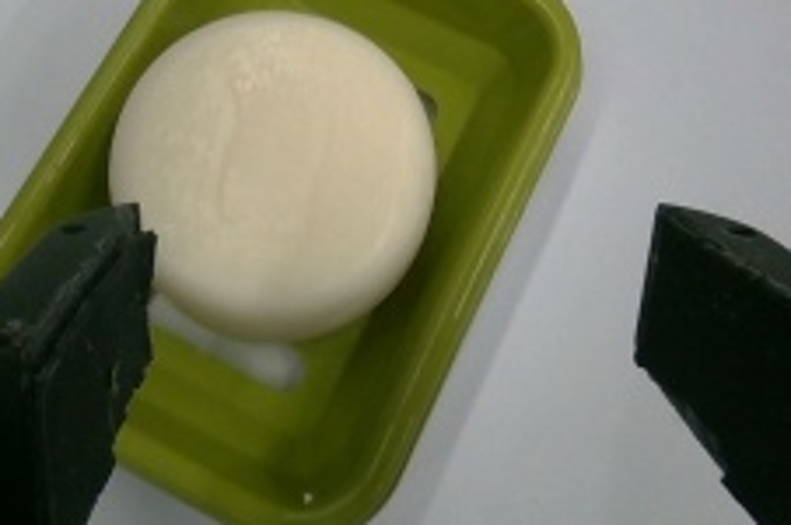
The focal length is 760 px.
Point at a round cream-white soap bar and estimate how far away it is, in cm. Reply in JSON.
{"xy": [274, 166], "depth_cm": 14.2}
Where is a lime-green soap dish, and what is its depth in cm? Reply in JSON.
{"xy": [498, 33], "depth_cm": 17.9}
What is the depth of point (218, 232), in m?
0.139
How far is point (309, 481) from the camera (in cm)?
15.3
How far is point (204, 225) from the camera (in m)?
0.139
